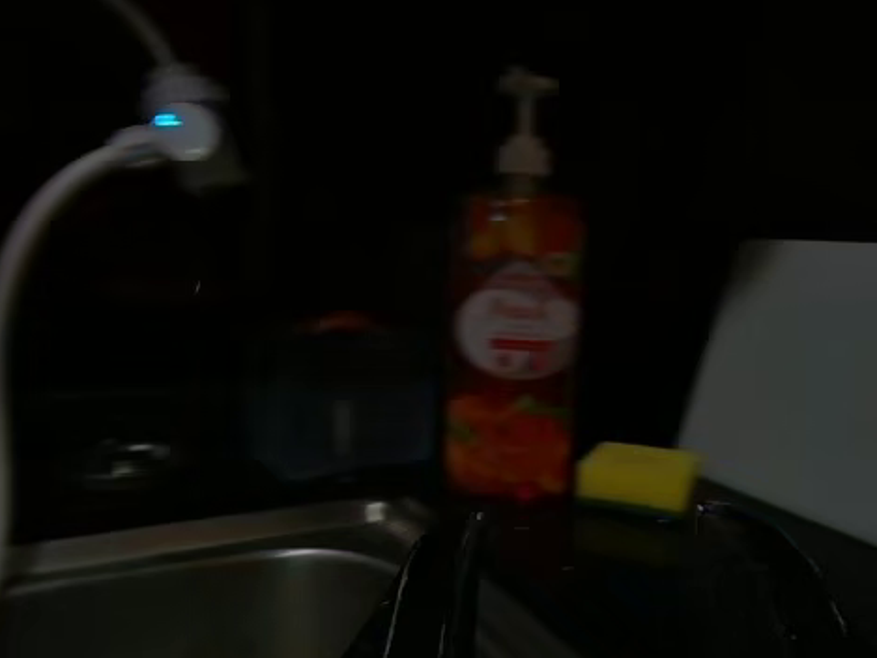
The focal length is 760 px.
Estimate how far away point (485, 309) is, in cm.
48.2
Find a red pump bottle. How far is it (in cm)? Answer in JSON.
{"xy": [517, 356], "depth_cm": 48.8}
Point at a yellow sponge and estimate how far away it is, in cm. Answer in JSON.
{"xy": [634, 477], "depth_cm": 50.2}
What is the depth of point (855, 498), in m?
0.508
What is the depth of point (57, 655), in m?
0.432
